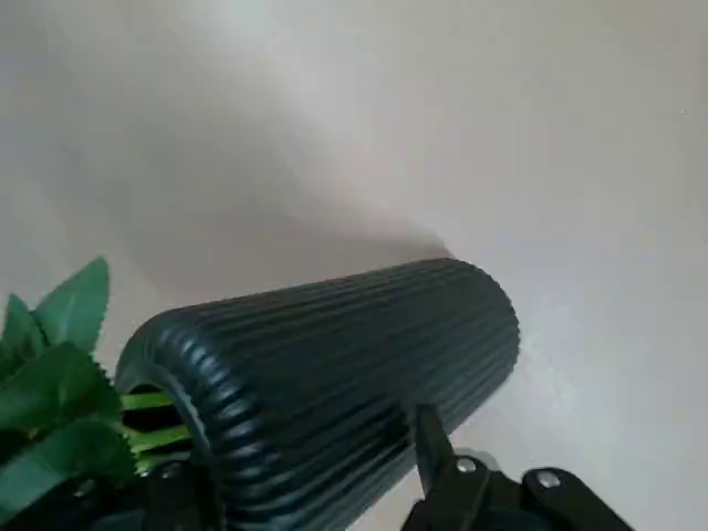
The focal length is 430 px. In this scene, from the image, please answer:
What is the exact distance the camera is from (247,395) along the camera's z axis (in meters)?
0.11

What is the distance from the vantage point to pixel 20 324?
139mm

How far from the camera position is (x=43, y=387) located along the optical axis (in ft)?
0.39

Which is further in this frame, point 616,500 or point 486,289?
point 616,500

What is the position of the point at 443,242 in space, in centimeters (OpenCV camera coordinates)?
(6.3, -1.8, 31.0)

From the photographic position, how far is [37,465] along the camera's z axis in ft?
0.36

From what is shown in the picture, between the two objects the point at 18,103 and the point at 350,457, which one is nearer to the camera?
the point at 350,457

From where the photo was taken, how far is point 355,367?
5.23 inches

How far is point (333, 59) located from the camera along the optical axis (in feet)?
1.00

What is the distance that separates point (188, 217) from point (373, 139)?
14.7 cm

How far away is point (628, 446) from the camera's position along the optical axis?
12.38 inches

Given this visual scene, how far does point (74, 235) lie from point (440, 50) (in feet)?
0.99

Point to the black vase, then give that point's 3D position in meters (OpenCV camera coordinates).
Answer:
[354,376], at (0.000, 0.033, 0.131)

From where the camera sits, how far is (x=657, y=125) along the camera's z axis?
29.5 cm

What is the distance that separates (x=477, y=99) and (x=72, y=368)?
0.29 metres

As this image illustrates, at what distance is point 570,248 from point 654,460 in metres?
0.17

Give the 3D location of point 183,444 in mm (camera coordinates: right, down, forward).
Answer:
(-58, 59, 142)

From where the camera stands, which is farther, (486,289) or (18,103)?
(18,103)
